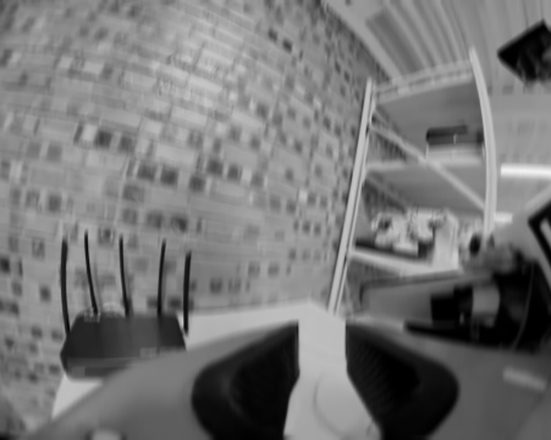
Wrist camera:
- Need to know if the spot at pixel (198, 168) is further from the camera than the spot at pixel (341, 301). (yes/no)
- No.
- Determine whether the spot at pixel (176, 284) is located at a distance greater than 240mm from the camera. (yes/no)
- Yes.
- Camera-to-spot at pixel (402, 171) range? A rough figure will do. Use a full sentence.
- From the lens, the spot at pixel (402, 171) is about 690mm away.
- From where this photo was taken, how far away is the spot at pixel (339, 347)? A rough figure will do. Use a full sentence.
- Measured from the camera, the spot at pixel (339, 347) is 420mm away.
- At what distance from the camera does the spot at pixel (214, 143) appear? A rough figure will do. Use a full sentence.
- In this image, the depth of the spot at pixel (214, 143) is roughly 535mm.
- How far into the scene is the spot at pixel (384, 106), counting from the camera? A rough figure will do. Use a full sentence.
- Along the camera's viewing axis, the spot at pixel (384, 106) is 818mm out.
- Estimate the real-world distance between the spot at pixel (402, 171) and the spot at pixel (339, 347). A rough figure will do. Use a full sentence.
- The segment joining the spot at pixel (402, 171) and the spot at pixel (339, 347) has a length of 757mm.
